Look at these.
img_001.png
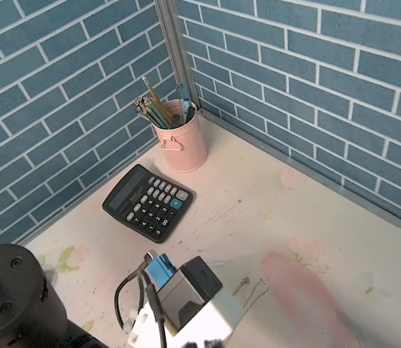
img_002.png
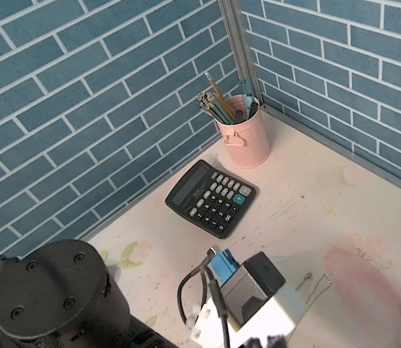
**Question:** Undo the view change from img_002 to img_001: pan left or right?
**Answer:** left

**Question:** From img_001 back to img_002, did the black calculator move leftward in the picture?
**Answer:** no

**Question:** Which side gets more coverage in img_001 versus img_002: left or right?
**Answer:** right

